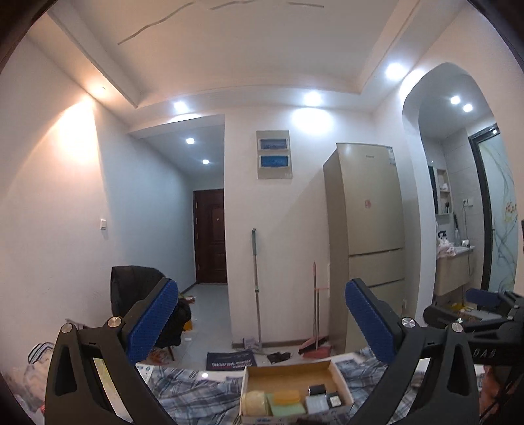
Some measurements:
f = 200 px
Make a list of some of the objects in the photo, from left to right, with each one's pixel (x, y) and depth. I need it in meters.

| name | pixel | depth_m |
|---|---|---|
| brown door | [209, 228] | 4.402 |
| dark doormat | [235, 361] | 1.431 |
| mop | [249, 343] | 1.654 |
| cardboard box | [299, 377] | 0.411 |
| pink dustpan | [310, 344] | 1.462 |
| mop | [313, 348] | 1.468 |
| pink dustpan | [324, 351] | 1.417 |
| beige refrigerator | [364, 200] | 1.291 |

